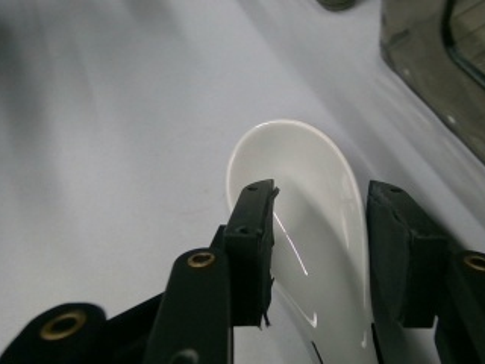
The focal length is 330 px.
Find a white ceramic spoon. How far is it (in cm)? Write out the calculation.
Position in the image: (287, 153)
Edge pixels: (256, 128), (370, 327)
Size in the image = √((370 - 256)² + (327 - 128)²) = 229 px
Real size ≈ 7.5 cm
Distance from the camera = focal length · real size / size in the image = 330 · 7.5 / 229 = 10.8 cm
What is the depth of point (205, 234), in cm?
12.4
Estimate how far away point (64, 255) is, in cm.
13.6
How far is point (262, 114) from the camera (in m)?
0.14
